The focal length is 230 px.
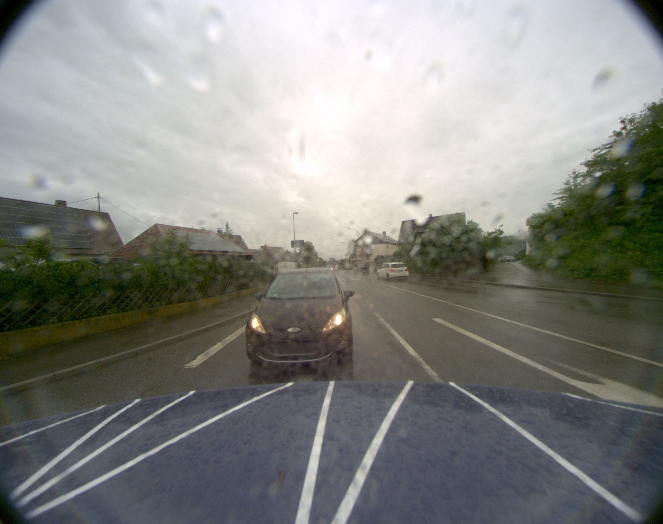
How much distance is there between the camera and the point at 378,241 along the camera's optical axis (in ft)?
224

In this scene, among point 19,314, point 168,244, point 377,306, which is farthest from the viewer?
point 168,244

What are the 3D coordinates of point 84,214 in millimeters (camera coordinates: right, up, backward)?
(-25393, 5178, -23849)

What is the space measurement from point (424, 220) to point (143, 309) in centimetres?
4112

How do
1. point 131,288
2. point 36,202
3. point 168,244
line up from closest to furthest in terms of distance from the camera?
point 131,288
point 168,244
point 36,202

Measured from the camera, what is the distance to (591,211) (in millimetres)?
14787

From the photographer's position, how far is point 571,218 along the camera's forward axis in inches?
795

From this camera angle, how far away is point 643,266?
32.0 feet

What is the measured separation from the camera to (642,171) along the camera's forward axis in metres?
10.1

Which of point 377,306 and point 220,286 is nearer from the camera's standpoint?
point 377,306

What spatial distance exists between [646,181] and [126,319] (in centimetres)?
1993

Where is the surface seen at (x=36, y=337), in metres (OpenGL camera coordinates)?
(-5.98, -1.46, -4.69)

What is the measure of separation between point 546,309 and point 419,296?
14.5 ft

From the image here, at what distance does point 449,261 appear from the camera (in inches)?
839

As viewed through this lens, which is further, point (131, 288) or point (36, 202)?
point (36, 202)

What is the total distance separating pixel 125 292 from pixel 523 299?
43.1 feet

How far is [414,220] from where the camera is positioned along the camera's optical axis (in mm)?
41448

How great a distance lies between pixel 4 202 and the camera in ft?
63.7

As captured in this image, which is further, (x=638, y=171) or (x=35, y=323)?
(x=638, y=171)

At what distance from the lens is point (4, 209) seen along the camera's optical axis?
19.0 metres

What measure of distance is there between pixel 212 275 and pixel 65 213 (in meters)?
24.9

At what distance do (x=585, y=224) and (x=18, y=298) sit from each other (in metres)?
27.7

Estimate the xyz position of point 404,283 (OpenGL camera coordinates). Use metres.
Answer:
(5.37, -1.39, -17.35)
